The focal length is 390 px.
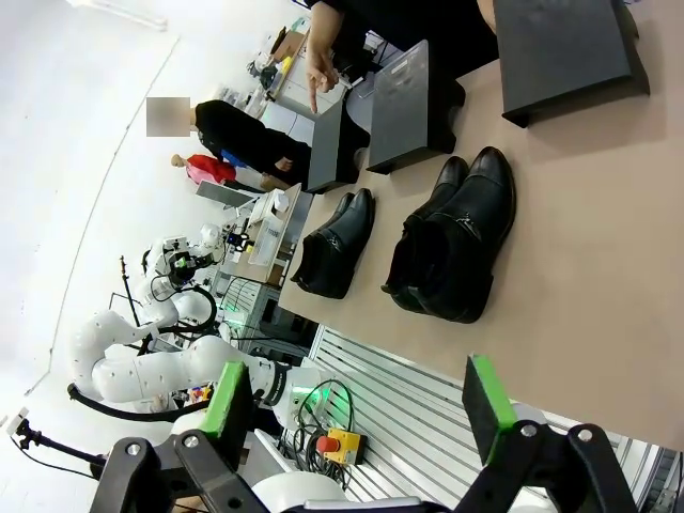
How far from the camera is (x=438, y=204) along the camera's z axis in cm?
56.1

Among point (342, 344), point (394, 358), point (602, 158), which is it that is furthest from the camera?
point (342, 344)

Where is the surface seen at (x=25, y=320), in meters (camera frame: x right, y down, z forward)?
(-3.980, 0.703, 3.656)

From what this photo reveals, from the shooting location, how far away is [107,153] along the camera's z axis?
4096mm

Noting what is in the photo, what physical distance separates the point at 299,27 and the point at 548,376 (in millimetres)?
5190

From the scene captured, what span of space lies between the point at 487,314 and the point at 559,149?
25.0 cm

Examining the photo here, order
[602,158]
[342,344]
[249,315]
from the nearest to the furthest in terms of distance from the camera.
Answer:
[602,158]
[342,344]
[249,315]

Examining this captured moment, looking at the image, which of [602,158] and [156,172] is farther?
[156,172]

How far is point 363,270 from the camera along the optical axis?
83.0 centimetres

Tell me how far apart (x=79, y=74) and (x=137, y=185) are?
1865 millimetres

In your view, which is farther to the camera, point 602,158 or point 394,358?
point 394,358

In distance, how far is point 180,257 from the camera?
3.861 ft

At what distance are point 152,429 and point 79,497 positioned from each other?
1.581 m

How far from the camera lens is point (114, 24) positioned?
3.991 metres

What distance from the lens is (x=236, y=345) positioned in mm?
2050

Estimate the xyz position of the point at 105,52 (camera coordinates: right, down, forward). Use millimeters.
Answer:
(-3213, -2854, 3989)

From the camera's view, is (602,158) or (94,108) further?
(94,108)

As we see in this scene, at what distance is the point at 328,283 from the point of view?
83.9 cm

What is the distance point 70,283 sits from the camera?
3.924 meters

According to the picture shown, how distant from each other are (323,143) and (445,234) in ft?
2.409

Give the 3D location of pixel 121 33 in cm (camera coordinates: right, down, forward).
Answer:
(-305.5, -317.5, 405.2)

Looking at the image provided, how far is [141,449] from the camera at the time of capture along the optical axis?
0.103 meters

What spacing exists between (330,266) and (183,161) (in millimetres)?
4262
